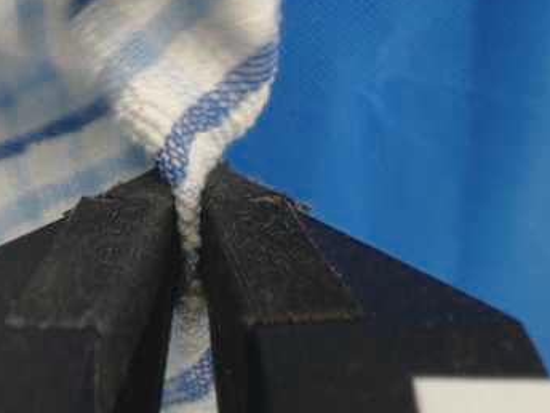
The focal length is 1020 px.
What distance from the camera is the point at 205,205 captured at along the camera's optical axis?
0.449 feet

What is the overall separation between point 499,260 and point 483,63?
4.6cm

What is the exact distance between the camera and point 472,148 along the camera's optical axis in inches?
9.21

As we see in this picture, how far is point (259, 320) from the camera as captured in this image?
3.78 inches

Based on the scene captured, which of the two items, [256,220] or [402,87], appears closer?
[256,220]

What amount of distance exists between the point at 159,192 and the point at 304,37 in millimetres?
94

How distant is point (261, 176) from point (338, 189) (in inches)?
0.70

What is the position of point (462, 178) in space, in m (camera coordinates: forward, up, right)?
(0.235, 0.006, 0.042)

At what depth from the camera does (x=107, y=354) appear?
94mm

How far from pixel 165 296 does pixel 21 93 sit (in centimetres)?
8.1

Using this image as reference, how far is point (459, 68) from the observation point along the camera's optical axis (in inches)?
9.01

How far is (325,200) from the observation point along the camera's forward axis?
232mm

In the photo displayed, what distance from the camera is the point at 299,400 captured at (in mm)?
88

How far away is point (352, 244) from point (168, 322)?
34 mm

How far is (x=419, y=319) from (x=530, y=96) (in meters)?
0.15

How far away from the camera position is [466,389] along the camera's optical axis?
8.1cm

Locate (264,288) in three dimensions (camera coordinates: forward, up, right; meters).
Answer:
(0.104, -0.008, -0.001)

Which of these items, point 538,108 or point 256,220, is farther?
point 538,108

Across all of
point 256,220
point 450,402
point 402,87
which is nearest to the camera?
point 450,402

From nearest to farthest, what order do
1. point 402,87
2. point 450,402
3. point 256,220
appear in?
point 450,402 → point 256,220 → point 402,87

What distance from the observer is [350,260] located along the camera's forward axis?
0.369 feet

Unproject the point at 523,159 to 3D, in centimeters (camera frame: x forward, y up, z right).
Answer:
(23.6, 1.1, 5.6)
